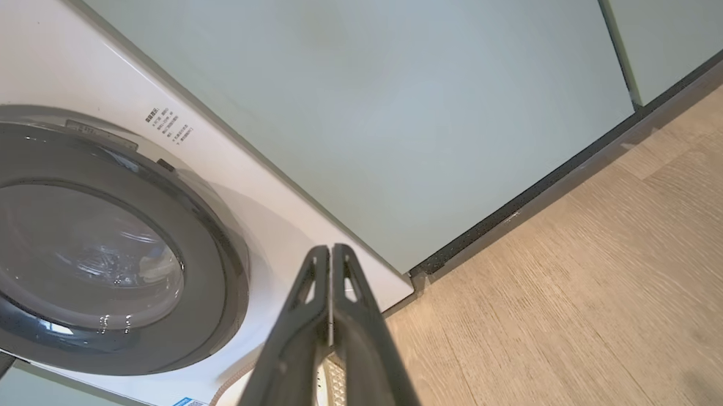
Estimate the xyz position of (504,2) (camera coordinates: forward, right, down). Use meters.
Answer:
(0.401, 0.154, -0.218)

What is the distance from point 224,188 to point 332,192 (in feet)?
0.459

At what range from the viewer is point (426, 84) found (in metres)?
0.430

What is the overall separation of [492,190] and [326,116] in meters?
0.274

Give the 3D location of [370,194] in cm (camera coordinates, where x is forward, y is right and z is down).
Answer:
(49.6, 1.1, -1.0)

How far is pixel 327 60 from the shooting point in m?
0.388

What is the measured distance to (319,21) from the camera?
0.366 meters

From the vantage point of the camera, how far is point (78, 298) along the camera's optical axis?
1.723ft

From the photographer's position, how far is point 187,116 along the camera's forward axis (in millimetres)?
382

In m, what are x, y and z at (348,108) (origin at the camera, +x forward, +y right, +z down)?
(0.423, -0.016, -0.110)

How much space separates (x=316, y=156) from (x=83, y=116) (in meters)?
0.258

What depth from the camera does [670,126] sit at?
1.877 feet

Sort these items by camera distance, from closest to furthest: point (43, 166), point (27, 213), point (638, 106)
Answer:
point (43, 166), point (27, 213), point (638, 106)

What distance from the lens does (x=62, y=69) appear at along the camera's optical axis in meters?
0.329

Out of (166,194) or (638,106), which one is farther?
(638,106)

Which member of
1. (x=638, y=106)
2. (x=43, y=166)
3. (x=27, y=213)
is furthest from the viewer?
(x=638, y=106)

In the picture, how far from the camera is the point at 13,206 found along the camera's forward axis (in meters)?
0.400

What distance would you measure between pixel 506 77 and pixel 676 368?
36.8 cm

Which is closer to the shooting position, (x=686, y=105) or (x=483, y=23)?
(x=483, y=23)

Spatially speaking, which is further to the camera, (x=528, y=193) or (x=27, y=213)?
(x=528, y=193)

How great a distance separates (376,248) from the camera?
1.817 ft

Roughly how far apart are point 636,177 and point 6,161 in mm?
805

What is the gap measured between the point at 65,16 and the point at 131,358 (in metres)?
0.502
